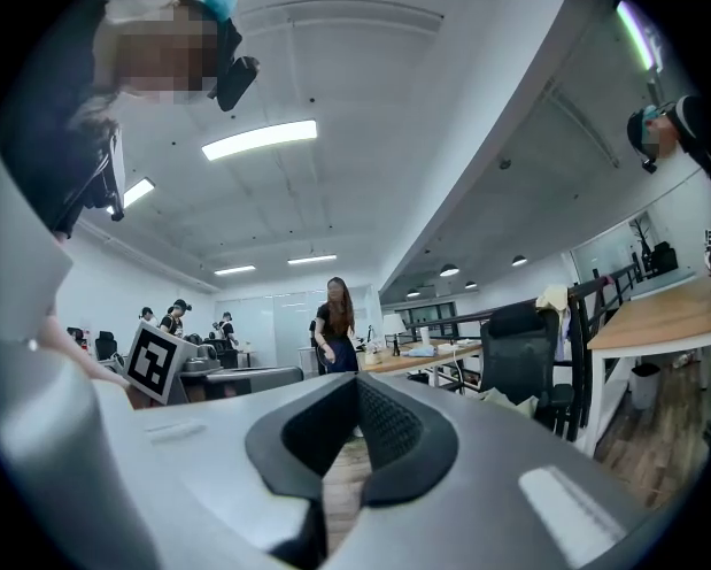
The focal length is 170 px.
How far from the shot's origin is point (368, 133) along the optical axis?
2.135 metres

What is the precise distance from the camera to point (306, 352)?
4.435m

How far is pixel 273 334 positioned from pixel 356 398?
5.319 meters

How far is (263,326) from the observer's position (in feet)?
15.428

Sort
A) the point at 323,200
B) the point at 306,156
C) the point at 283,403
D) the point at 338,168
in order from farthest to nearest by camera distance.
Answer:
the point at 323,200 → the point at 338,168 → the point at 306,156 → the point at 283,403

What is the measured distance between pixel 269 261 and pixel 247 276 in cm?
87.0

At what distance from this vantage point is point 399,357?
4.180 ft

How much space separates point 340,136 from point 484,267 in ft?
20.861

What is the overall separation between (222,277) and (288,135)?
5.444m

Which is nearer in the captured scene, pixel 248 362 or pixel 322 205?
pixel 322 205

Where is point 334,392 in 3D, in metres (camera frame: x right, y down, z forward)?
(-0.012, 0.060, 0.088)

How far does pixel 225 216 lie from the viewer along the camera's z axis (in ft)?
10.723

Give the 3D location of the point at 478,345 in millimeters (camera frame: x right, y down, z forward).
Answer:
(923, 452, 1103)

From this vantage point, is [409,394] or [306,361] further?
[306,361]

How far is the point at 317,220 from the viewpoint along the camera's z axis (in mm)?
4038

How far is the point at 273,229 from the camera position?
4.110 metres

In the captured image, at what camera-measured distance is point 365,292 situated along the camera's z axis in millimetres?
5500

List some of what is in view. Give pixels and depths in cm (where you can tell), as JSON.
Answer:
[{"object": "bag", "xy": [502, 399], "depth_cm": 62.8}, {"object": "chair", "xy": [520, 349]}]
